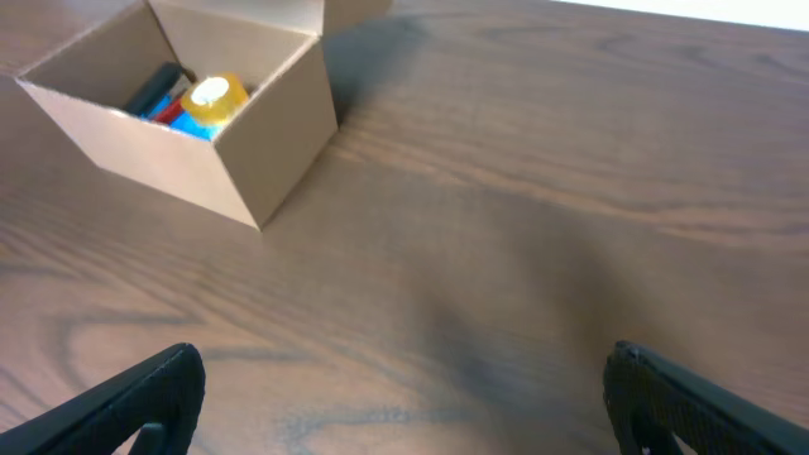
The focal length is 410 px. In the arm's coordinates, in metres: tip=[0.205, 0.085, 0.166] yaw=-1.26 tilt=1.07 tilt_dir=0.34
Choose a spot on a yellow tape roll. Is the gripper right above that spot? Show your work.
Yellow tape roll: pixel (215, 99)
Going straight down, the gripper lands: below the image
Offset right in the image ≈ -0.162 m
Offset up in the image ≈ 0.260 m
Image right, in the arm's axes = (cos(yaw), sin(yaw)) = (cos(-1.26), sin(-1.26)) = (0.306, -0.952)
Image up, in the arm's axes = (-sin(yaw), cos(yaw)) = (0.952, 0.306)
Move = offset right × image right + offset up × image up = -0.162 × (0.306, -0.952) + 0.260 × (0.952, 0.306) = (0.198, 0.234) m
Target = tip + move = (0.205, 0.085) + (0.198, 0.234) = (0.403, 0.319) m
Length of the move = √(0.198² + 0.234²) = 0.307 m
Lined up (within 0.02 m)? 0.307 ≥ 0.02, so no
